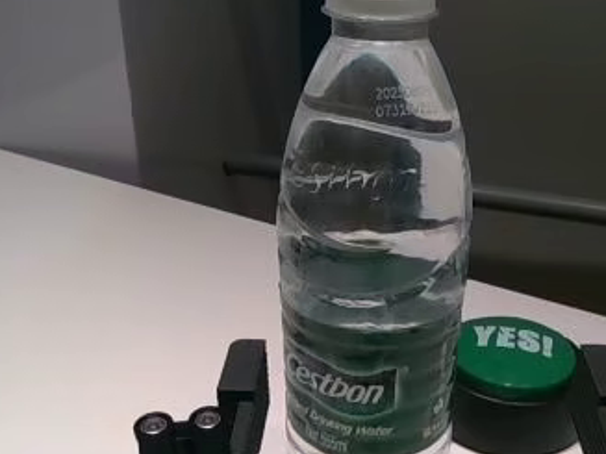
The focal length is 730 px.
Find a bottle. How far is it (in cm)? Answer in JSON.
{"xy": [375, 195], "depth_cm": 21.0}
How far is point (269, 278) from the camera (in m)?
0.511
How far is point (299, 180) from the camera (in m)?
0.217
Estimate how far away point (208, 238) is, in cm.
56.5
